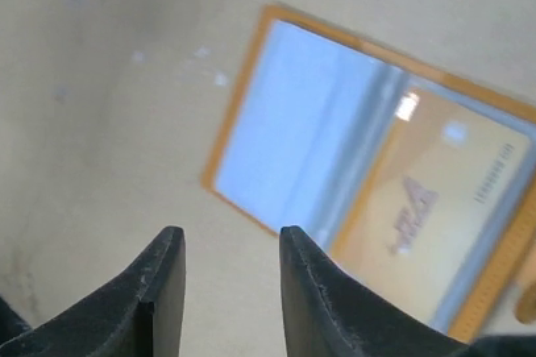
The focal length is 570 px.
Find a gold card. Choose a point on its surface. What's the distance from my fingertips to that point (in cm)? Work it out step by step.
Where the fingertips would meet: pixel (231, 236), depth: about 15.0 cm
Gold card: pixel (453, 154), depth: about 23.4 cm
Ahead = object depth - fingertip depth = 23.4 - 15.0 = 8.4 cm
Right of the fingertips: about 9.0 cm
Down from the fingertips: about -2.5 cm
Straight-line distance = sqrt(ahead^2 + right^2 + down^2) = sqrt(8.4^2 + 9.0^2 + (-2.5)^2) = 12.6 cm
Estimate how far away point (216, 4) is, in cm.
31.5
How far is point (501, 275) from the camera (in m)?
0.223
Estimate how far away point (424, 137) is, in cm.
24.2
